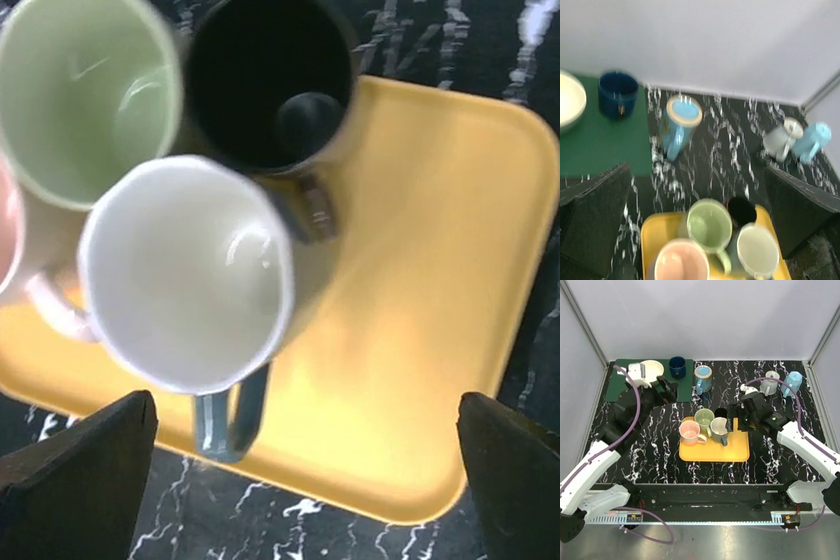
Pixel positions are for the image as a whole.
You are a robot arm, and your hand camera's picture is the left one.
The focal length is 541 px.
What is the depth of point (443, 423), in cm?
28.8
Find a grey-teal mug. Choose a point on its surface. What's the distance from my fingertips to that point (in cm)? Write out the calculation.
Where the fingertips would meet: at (304, 404), depth ≈ 14.9 cm
Grey-teal mug: at (189, 274), depth ≈ 21.6 cm
Ahead = object depth − fingertip depth = 21.6 − 14.9 = 6.7 cm
Right of the fingertips ≈ -4.7 cm
Down from the fingertips ≈ -4.4 cm
Straight-line distance = √(ahead² + right² + down²) = √(6.7² + (-4.7)² + (-4.4)²) = 9.3 cm
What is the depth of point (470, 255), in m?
0.271
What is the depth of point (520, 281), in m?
0.266
